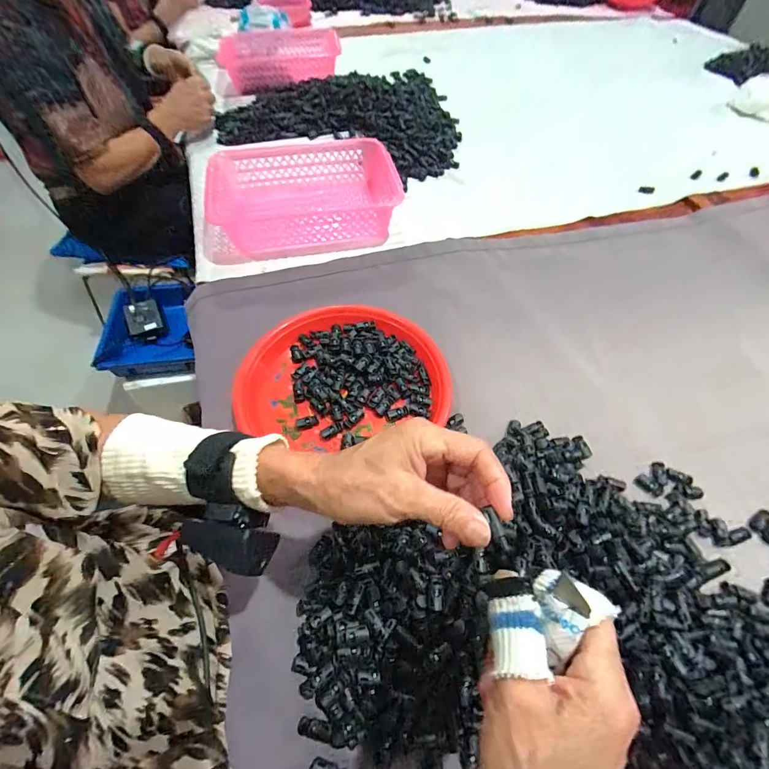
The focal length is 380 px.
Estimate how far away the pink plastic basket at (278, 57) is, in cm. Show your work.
Edge pixels: (215, 61), (340, 52)
Real span: about 33.4 cm
Apparent span = sqrt((340 - 215)^2 + (61 - 52)^2) = 125 px
Depth = focal length * real span / apparent span = 380 * 33.4 / 125 = 101.5 cm
